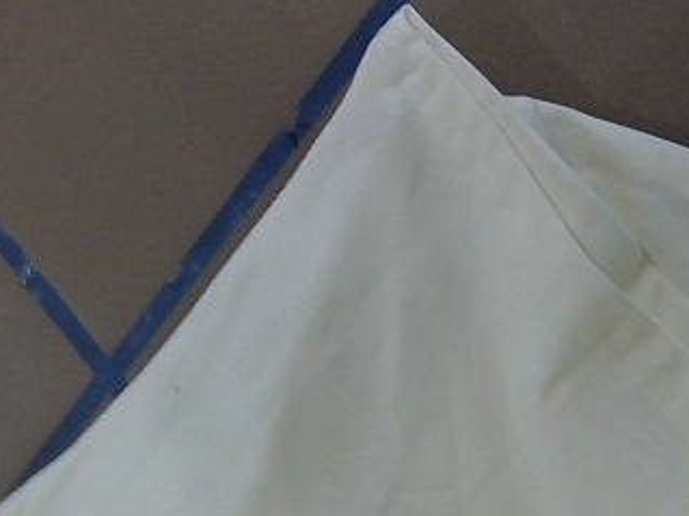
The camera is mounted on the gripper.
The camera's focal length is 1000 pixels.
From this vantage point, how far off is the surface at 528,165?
32.2 cm

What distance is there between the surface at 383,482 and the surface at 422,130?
12.1 cm

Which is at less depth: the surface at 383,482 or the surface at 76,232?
the surface at 383,482

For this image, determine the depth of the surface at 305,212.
36.1 cm

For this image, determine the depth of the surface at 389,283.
34.7 cm

